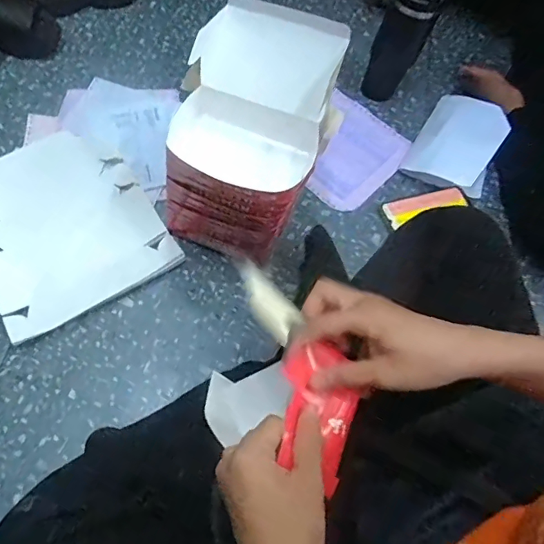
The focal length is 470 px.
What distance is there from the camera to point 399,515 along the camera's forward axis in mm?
496

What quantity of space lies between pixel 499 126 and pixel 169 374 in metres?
0.75

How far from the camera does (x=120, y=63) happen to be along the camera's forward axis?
949 millimetres

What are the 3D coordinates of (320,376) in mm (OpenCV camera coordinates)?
(41, 92, 441)

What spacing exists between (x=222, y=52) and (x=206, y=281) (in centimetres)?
35.7

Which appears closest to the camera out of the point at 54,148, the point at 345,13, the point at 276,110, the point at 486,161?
the point at 276,110

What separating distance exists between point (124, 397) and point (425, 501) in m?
0.41

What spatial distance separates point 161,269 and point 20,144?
0.39 meters

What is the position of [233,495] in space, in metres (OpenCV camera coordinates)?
(-0.033, 0.172, 0.380)

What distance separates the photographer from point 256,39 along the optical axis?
0.60 meters

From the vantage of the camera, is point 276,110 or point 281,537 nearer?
point 281,537

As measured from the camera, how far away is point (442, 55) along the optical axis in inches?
42.29

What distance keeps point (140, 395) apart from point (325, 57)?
53.8 centimetres

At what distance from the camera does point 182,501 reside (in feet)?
1.54

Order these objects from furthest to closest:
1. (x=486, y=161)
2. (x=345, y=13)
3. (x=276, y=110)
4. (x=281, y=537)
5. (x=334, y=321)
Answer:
(x=345, y=13), (x=486, y=161), (x=276, y=110), (x=334, y=321), (x=281, y=537)

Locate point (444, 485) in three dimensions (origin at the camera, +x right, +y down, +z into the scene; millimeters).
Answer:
(162, 203, 501)

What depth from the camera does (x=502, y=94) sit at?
970mm

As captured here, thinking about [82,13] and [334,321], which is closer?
[334,321]

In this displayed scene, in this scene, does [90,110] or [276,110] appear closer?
[276,110]

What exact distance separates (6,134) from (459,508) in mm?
912

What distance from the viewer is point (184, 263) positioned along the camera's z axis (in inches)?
30.73

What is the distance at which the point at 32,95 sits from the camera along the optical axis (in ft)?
2.87

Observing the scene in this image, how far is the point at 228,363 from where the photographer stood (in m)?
0.72
